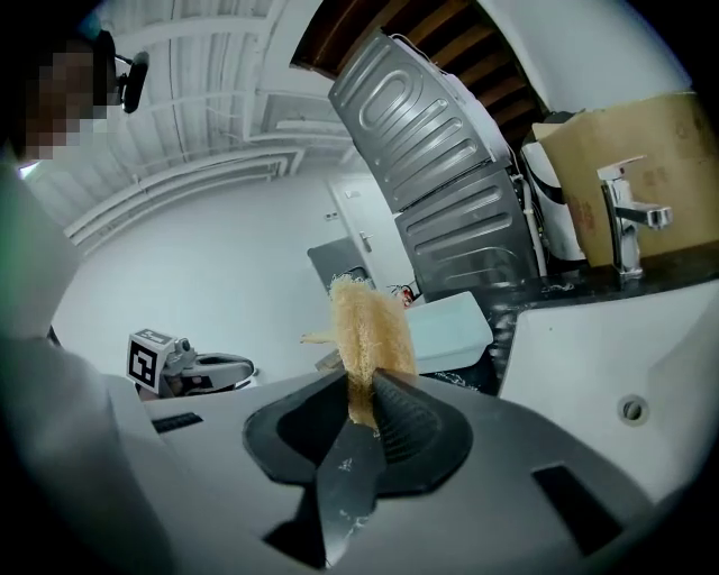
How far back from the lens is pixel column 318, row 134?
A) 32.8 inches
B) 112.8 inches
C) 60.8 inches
C
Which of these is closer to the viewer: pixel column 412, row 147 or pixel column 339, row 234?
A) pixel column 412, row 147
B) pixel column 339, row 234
A
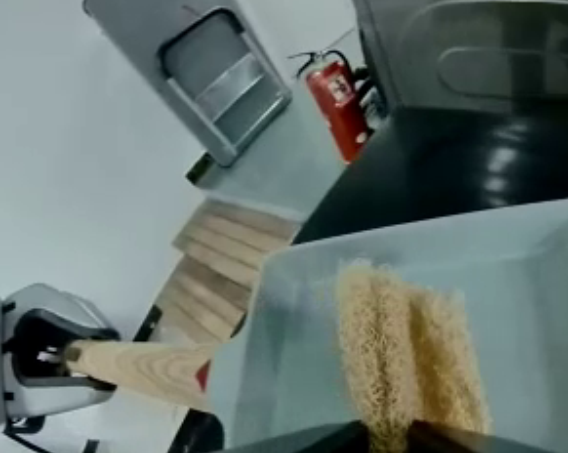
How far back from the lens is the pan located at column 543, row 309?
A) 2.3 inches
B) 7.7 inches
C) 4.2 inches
C
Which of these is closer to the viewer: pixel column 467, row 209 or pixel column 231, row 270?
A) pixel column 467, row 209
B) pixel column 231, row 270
A
